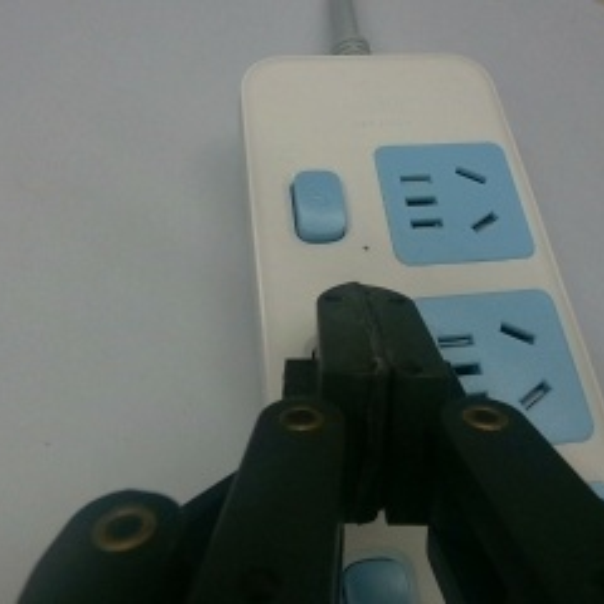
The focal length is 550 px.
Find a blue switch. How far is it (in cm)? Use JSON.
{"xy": [318, 205], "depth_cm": 12.5}
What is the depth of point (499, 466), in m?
0.062
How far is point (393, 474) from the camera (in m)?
0.075
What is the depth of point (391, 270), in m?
0.121
